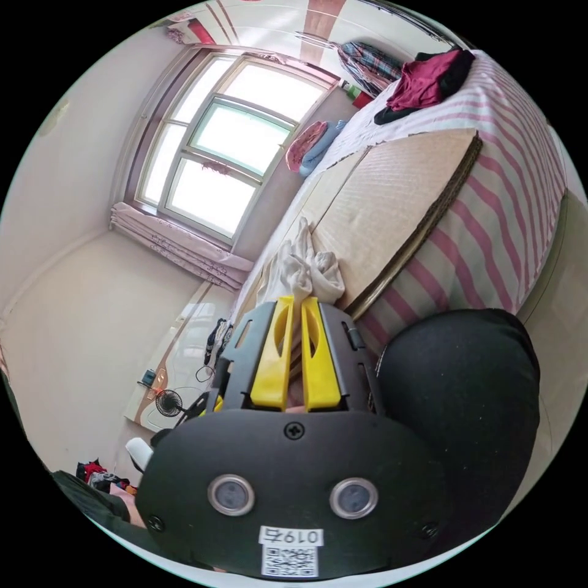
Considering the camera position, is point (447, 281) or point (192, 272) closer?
point (447, 281)

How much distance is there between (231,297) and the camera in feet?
14.657

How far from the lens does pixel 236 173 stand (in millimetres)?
3363

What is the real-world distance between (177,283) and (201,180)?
2711 mm

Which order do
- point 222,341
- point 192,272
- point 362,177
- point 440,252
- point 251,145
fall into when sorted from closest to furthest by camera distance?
point 440,252, point 362,177, point 222,341, point 251,145, point 192,272

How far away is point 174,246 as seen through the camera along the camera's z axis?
3.787 metres

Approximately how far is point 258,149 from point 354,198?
4247 mm

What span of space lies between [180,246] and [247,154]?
287.0 centimetres

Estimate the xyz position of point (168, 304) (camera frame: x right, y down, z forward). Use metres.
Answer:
(-2.903, 0.133, 3.343)

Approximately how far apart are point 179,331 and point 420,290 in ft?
12.589

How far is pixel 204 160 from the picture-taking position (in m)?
3.070

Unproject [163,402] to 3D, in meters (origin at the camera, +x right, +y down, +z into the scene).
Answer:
(-1.675, 1.325, 1.560)

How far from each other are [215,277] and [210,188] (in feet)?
7.799

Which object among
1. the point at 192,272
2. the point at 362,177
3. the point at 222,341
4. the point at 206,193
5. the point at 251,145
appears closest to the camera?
the point at 362,177

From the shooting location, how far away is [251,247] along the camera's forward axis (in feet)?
14.020

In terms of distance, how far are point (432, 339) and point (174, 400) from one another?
8.582 ft

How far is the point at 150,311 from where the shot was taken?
296.3cm

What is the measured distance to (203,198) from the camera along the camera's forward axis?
363.5cm

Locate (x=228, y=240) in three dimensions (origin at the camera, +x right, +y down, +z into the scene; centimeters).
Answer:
(-184.2, -159.7, 440.1)

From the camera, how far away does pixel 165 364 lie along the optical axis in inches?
92.87

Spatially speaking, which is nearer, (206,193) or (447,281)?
(447,281)

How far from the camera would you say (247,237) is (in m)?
4.133
